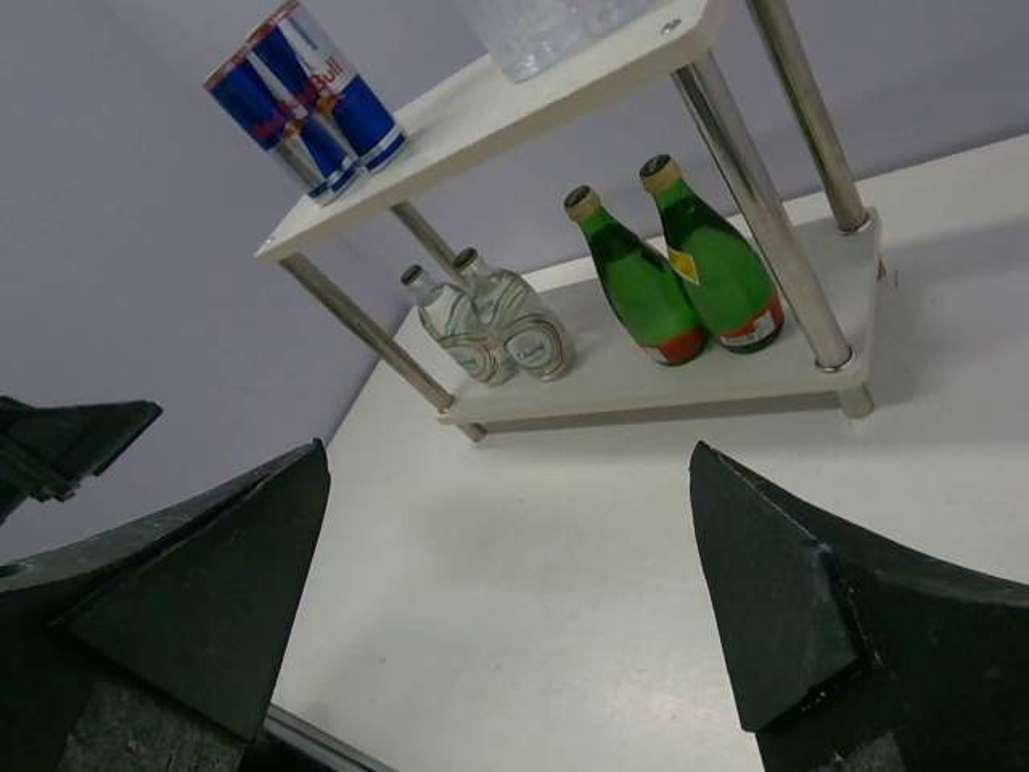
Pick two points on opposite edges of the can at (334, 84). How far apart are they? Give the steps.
Real span ~ 5.1 cm
Edges: (307, 108), (353, 68)
Span in the image = sqrt((353 - 307)**2 + (108 - 68)**2) = 61 px
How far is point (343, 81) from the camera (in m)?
0.499
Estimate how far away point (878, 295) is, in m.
0.584
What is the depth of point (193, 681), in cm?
9.2
